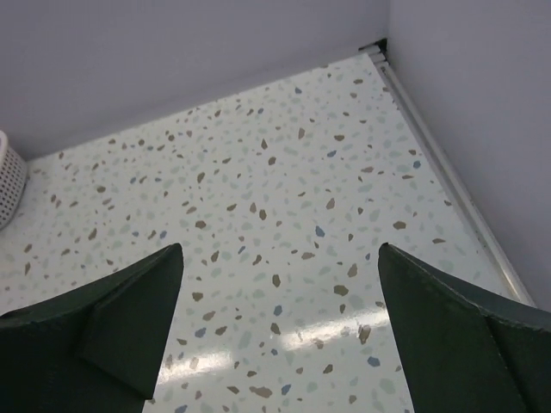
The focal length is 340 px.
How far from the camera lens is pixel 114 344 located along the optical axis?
0.293ft

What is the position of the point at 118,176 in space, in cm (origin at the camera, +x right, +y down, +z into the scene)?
(-33.6, -7.2, 69.1)

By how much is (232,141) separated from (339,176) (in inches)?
9.04

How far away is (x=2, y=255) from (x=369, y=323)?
69.8cm

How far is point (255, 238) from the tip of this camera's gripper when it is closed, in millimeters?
413

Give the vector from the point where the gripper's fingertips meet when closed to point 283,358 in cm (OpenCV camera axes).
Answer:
(0.3, 18.3, 31.3)

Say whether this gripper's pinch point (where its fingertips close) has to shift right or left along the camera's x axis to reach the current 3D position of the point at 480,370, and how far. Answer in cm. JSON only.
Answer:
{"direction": "right", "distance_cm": 4.5}

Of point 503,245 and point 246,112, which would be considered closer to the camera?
point 503,245

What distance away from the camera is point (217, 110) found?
724mm

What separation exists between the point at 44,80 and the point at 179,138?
0.921 ft

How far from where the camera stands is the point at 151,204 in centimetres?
63.9

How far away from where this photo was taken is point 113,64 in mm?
660

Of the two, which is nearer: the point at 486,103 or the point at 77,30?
the point at 486,103

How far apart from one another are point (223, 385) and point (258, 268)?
170mm

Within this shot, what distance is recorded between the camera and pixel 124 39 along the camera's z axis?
24.55 inches

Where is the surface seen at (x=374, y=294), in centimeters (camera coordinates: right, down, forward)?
(13.0, 11.7, 47.8)

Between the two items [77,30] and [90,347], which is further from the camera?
[77,30]

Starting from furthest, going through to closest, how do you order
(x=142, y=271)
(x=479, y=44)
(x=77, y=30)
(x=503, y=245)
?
(x=77, y=30) → (x=503, y=245) → (x=479, y=44) → (x=142, y=271)

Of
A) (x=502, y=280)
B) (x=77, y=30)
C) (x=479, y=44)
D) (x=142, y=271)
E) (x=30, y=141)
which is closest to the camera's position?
(x=142, y=271)

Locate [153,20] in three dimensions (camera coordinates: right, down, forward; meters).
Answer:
(-0.233, -0.346, 0.605)

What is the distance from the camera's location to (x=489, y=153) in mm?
469

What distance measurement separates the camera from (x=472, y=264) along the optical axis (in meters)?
0.470

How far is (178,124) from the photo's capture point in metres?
0.729

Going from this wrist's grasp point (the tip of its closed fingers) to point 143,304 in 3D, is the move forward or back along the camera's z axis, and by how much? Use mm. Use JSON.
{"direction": "back", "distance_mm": 43}

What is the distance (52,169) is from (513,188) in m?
0.873

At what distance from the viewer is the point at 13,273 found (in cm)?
62.8

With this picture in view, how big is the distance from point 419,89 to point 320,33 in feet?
0.772
